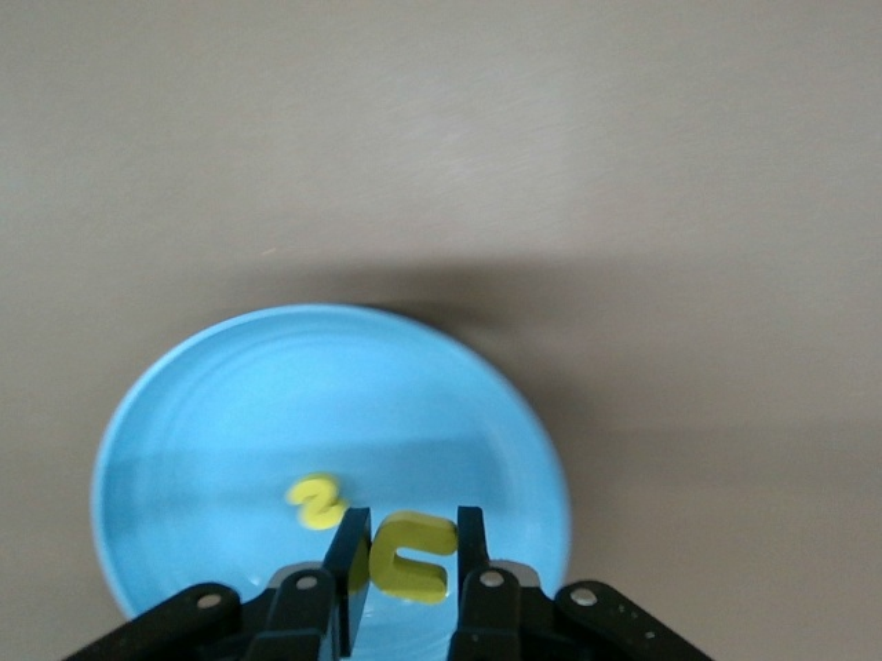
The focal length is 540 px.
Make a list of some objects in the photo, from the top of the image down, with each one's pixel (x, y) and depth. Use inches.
- blue plate: [196, 466], 9.2 in
- yellow foam number: [317, 496], 9.1 in
- yellow foam number: [396, 576], 5.7 in

